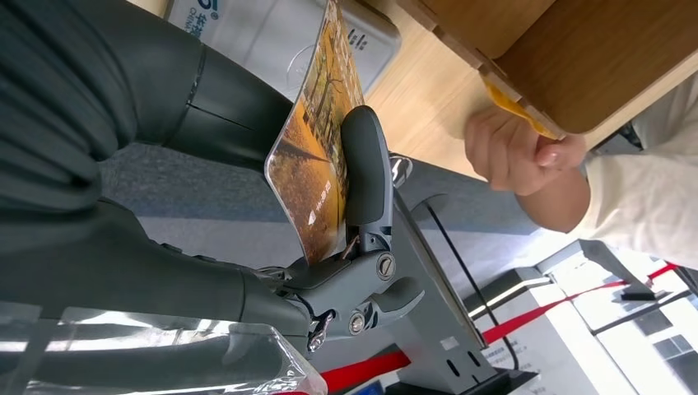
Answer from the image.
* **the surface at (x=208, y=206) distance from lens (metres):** 1.52
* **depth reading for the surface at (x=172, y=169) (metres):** 1.29
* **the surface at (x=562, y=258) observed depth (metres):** 5.37
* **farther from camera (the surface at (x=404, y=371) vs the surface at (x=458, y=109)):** surface at (x=404, y=371)
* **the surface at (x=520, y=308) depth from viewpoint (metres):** 4.96
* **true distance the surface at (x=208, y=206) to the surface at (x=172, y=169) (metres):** 0.27
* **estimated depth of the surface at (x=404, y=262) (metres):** 1.16
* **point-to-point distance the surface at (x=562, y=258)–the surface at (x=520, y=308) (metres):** 1.13
